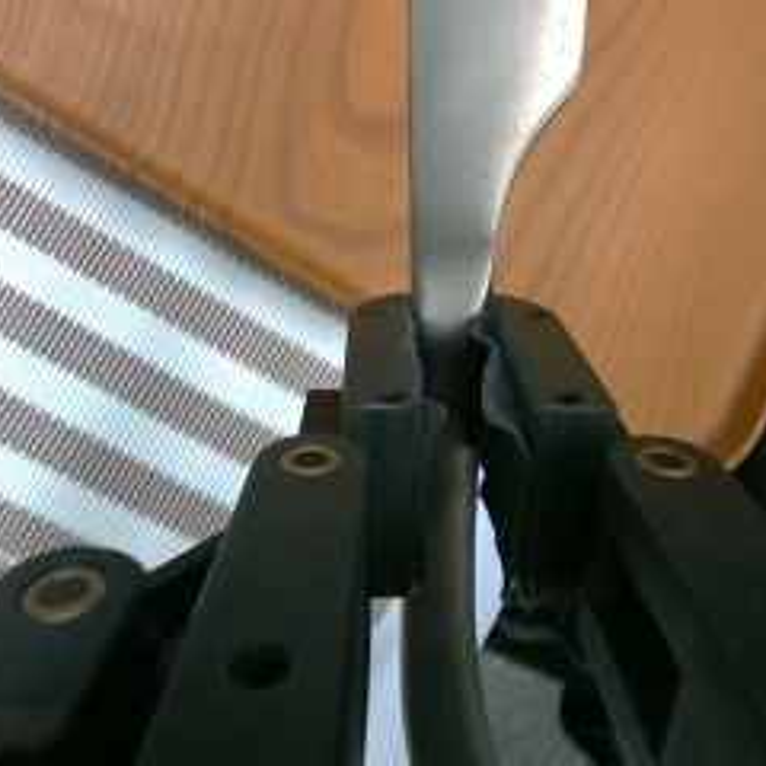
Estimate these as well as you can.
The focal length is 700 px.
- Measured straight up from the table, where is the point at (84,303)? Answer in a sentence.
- It's 0.0 centimeters up.
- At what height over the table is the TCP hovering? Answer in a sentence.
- The drop is 8.0 centimeters.
